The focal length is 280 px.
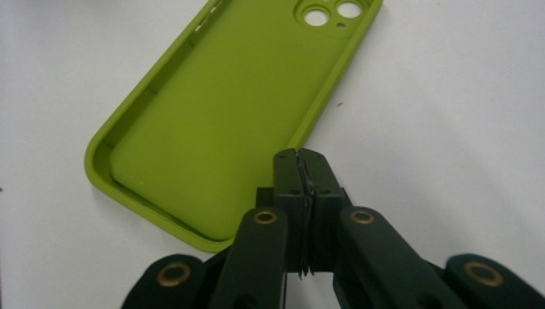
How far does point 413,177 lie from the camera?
11.5cm

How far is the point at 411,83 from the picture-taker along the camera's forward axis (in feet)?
0.432

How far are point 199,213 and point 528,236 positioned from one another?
12.4cm

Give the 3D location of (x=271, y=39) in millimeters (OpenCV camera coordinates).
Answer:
(0, -56, 137)

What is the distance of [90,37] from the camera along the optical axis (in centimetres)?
15.3

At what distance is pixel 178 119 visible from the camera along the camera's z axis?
0.117 metres

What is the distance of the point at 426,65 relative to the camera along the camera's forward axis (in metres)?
0.135

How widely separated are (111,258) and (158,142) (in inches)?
1.95

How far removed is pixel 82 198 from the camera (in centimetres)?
12.0

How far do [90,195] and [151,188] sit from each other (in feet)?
0.116

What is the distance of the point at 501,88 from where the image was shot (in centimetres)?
12.8

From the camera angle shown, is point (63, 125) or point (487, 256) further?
point (63, 125)

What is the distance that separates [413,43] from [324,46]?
4.5 centimetres

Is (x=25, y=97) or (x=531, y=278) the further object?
(x=25, y=97)

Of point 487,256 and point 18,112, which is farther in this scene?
point 18,112

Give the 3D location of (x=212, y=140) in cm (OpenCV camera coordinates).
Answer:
(-2.4, -0.5, 11.3)

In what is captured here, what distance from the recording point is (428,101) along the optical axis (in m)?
0.128
